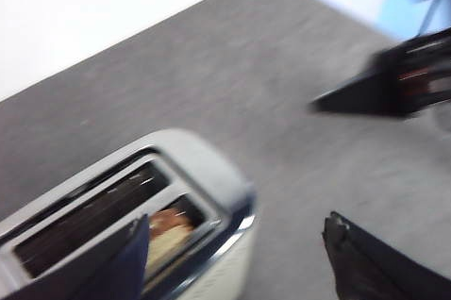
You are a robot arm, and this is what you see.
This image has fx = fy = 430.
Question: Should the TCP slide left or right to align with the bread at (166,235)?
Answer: left

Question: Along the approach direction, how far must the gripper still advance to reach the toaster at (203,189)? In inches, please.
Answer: 9.8 in

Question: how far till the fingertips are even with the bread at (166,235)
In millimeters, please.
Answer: 203 mm

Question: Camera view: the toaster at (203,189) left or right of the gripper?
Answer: left

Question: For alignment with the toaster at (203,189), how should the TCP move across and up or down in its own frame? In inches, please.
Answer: 1.3 in left, 4.4 in down

